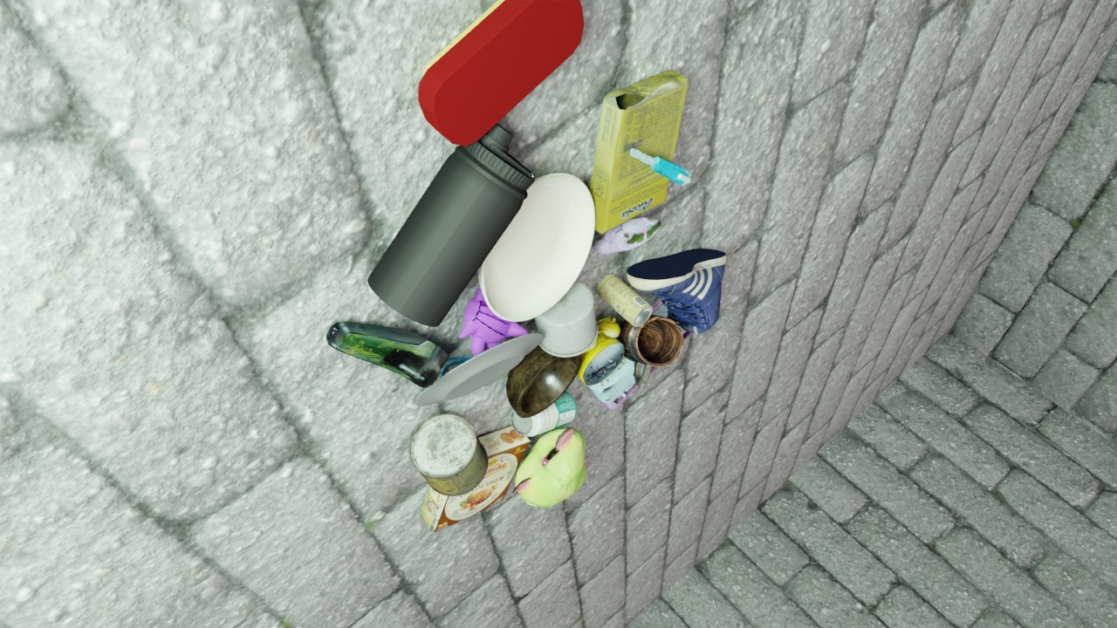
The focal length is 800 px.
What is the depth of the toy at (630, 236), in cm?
103.2
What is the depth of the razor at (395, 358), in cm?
87.0
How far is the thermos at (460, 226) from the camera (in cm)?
79.0
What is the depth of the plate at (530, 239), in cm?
92.5
